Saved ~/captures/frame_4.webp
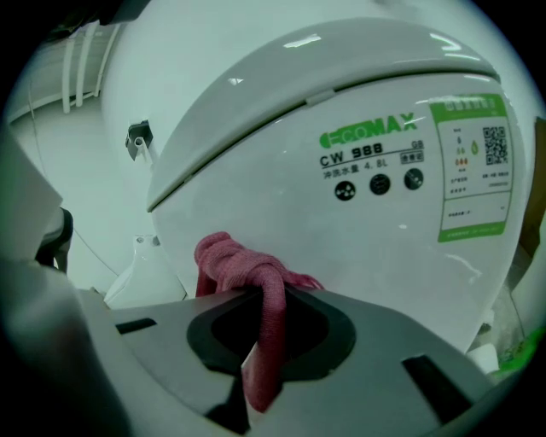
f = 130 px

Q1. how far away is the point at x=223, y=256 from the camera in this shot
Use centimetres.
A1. 10.3

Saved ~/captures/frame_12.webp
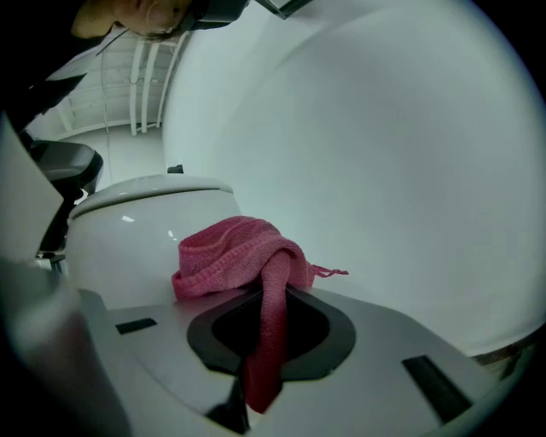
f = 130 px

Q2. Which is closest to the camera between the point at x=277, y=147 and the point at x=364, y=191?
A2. point at x=364, y=191

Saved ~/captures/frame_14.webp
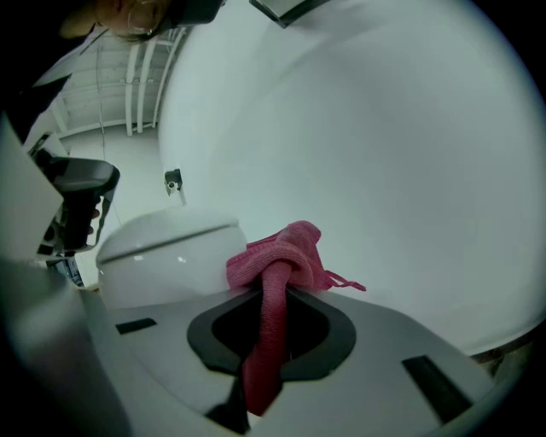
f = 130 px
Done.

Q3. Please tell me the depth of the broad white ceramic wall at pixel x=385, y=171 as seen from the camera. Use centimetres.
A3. 14.3

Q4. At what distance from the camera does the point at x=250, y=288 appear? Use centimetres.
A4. 9.6

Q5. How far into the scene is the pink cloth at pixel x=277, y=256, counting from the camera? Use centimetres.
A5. 10.0

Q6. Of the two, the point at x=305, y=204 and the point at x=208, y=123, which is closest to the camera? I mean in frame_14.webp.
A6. point at x=305, y=204

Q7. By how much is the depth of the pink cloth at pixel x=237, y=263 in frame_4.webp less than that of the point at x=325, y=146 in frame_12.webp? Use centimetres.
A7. 8.0

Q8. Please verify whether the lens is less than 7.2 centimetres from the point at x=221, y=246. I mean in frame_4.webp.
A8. Nope

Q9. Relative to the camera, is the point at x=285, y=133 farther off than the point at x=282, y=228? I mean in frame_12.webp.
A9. Nope

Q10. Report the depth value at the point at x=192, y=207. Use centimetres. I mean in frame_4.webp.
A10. 10.3

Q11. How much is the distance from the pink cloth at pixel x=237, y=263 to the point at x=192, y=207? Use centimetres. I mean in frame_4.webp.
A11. 6.3

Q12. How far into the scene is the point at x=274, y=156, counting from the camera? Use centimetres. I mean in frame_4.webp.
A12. 6.5

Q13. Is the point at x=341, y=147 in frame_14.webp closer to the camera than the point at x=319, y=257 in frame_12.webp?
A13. Yep

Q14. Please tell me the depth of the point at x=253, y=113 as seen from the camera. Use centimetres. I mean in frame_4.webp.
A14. 5.8

